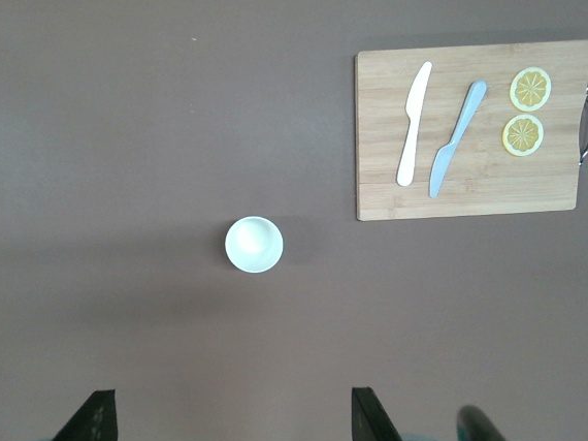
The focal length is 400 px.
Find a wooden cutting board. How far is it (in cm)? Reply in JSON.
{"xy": [488, 181], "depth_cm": 59.2}
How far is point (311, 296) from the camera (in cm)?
63.3
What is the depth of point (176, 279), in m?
0.624
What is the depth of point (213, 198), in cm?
60.3
